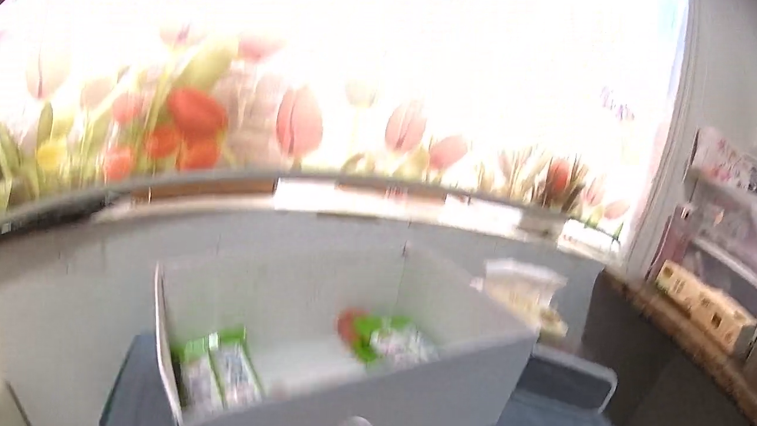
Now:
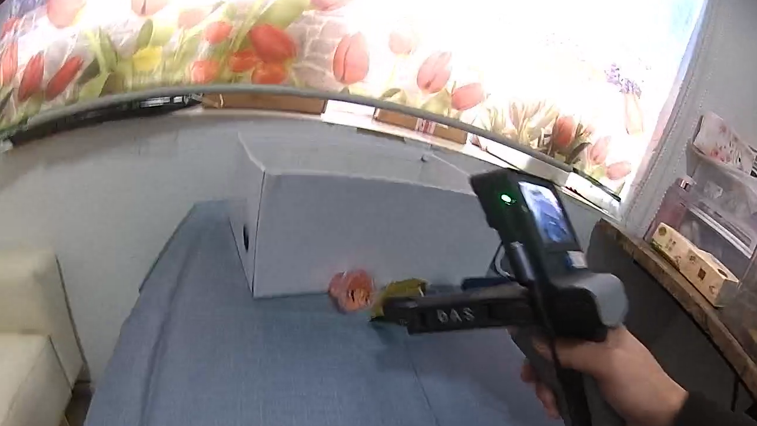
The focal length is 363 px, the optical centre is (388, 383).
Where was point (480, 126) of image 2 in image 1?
[466, 188]
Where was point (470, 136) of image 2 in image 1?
[450, 195]
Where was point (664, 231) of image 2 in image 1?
[670, 272]
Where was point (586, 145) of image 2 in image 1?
[582, 187]
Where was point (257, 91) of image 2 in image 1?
[185, 180]
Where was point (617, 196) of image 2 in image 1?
[616, 238]
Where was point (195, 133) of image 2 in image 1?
[123, 241]
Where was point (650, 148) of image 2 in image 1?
[649, 178]
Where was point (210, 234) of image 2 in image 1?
[151, 407]
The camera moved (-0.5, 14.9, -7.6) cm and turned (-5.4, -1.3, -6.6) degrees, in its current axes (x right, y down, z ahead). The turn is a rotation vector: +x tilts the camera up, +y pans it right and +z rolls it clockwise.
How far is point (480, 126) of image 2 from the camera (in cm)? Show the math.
Match in image 1: (466, 188)
Lens distortion: too large to triangulate
Depth ≈ 54.5 cm
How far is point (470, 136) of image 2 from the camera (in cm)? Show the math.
Match in image 1: (450, 195)
Lens distortion: too large to triangulate
Depth ≈ 73.1 cm
